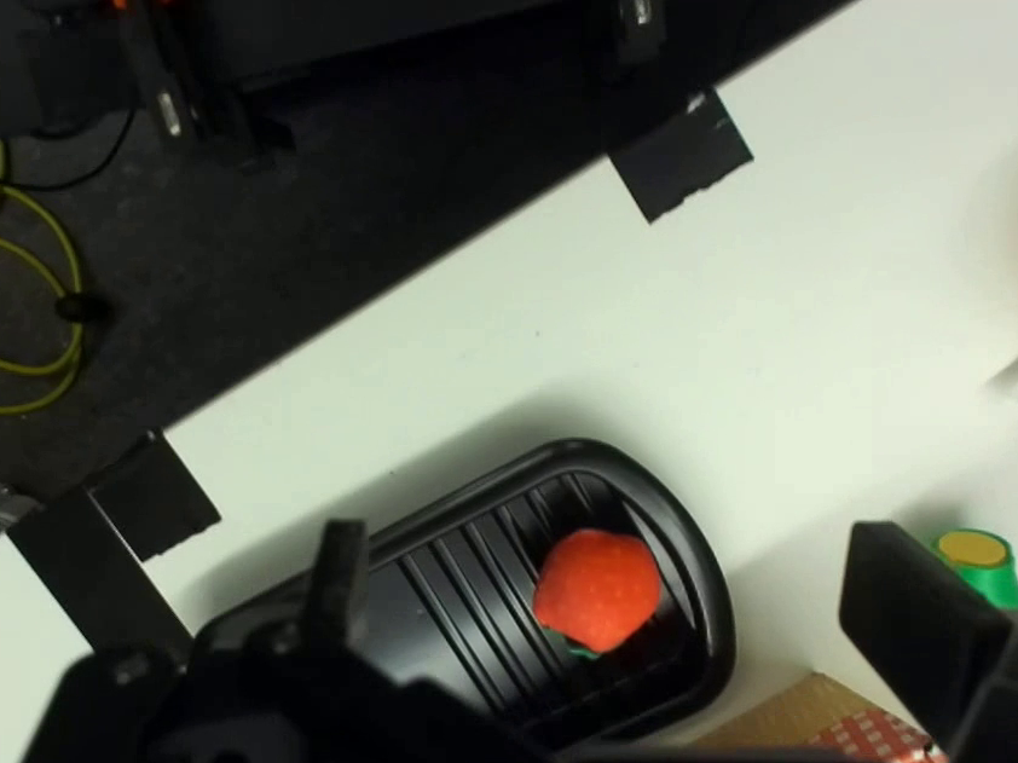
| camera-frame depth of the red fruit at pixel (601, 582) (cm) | 37.9 |
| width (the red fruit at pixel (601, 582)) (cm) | 5.1 |
